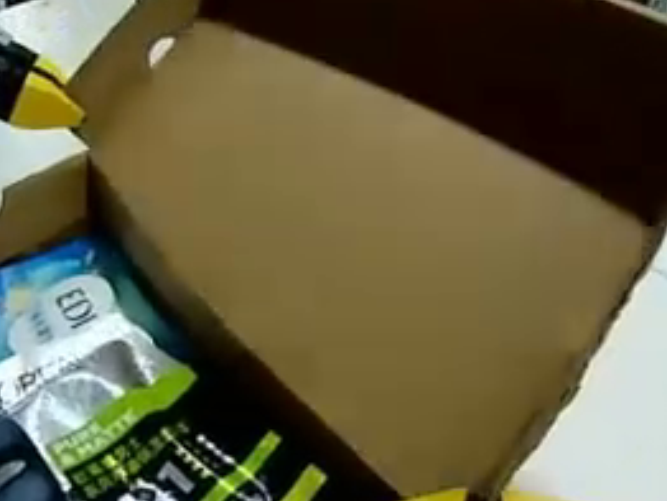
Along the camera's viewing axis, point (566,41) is 0.155m out.
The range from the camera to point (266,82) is 0.260m.
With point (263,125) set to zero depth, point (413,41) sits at -0.041m.
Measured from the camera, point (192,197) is 0.246m away.
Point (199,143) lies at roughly 0.261m from the camera.
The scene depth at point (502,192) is 0.179m.
